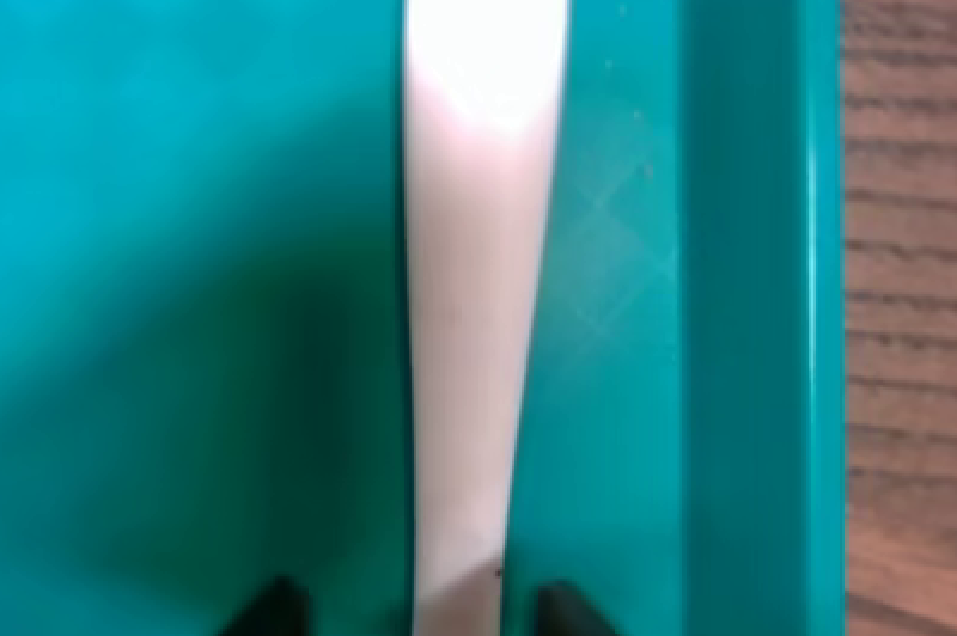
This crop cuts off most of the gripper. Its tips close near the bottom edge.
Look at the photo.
How far is the teal tray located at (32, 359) from where the picture was taken?
[A] 345 mm
[B] 200 mm
[C] 115 mm
[C] 115 mm
Give the up/down error between the gripper's forward axis and the teal tray, measured in the wrist camera view.
up: 20 mm
Relative to my fingertips, how far to the side is the teal tray?
[A] right: 57 mm
[B] left: 57 mm
[B] left: 57 mm
